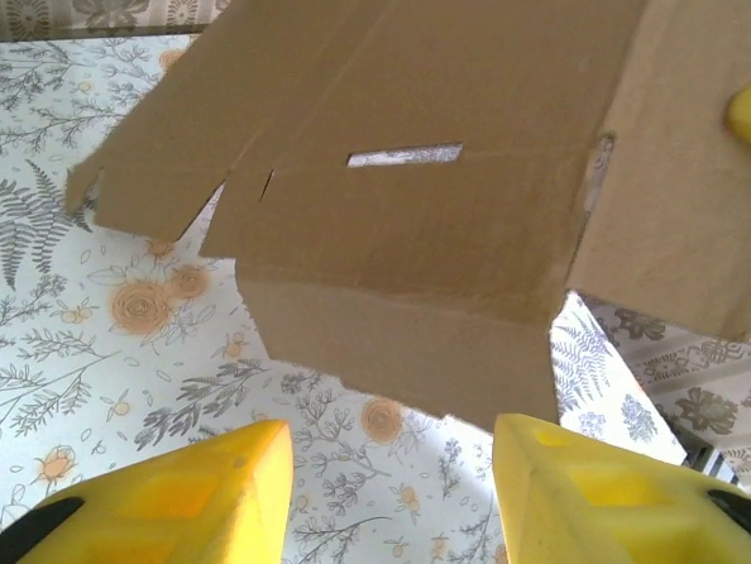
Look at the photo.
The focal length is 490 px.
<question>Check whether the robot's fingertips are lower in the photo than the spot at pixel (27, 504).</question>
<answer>no</answer>
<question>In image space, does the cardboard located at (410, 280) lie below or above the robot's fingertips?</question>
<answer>above</answer>
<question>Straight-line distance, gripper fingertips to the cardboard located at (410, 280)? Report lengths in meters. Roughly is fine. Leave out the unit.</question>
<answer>0.07</answer>
